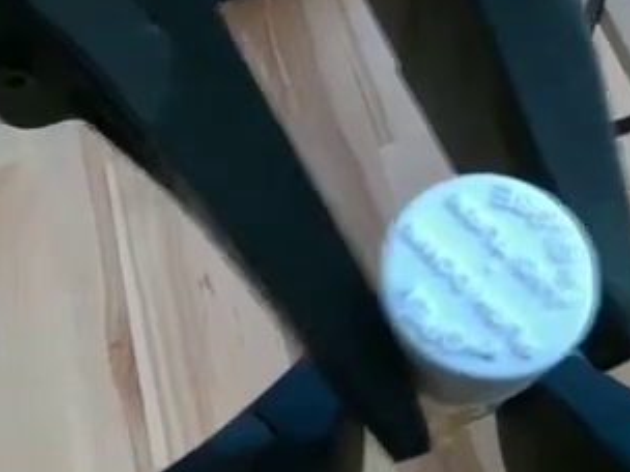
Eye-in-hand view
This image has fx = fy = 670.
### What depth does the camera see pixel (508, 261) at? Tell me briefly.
Somewhere near 0.06 m.

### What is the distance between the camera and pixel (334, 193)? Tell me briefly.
I'd say 0.43 m.

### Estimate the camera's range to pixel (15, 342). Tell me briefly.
It's roughly 0.43 m from the lens.

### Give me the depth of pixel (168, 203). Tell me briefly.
Estimated at 0.44 m.

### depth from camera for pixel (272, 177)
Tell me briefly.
0.07 m from the camera.

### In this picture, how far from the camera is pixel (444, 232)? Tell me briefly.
That's 0.07 m.

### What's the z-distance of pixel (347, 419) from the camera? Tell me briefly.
0.08 m or so.

